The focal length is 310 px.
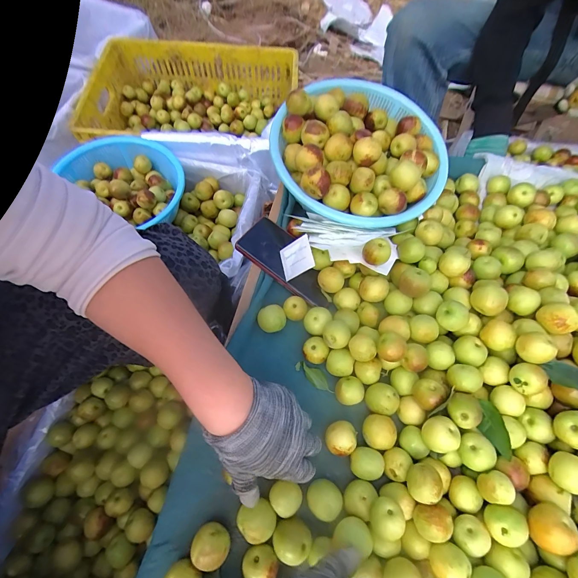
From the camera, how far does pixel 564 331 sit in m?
0.360

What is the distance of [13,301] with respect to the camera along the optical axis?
0.355 m

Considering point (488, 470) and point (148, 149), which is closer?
point (488, 470)

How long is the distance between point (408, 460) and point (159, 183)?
67.8cm

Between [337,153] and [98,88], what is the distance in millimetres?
723

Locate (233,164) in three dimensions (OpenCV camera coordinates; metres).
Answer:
(-0.132, -0.297, 0.747)

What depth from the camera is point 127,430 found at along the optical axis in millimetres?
524

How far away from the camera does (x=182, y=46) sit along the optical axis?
851 millimetres

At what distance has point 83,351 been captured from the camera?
0.358 metres

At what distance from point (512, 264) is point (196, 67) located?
937 mm

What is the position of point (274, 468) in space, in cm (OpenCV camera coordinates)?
(-1.3, 16.3, 28.6)

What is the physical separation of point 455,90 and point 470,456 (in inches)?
50.02

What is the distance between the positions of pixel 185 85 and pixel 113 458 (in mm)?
971

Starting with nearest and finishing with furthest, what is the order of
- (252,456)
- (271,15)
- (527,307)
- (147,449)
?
(252,456) < (527,307) < (147,449) < (271,15)

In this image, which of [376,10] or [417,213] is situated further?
[376,10]

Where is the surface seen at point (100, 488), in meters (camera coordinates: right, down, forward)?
(-0.287, 0.302, 0.477)

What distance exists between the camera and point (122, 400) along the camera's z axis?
1.708 ft

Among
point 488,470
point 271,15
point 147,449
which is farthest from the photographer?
point 271,15

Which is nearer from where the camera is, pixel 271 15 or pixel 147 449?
pixel 147 449

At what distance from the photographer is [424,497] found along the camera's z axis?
1.054 feet

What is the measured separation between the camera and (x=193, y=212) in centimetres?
73.7

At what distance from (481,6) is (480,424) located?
2.268ft

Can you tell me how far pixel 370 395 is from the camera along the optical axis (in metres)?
0.393
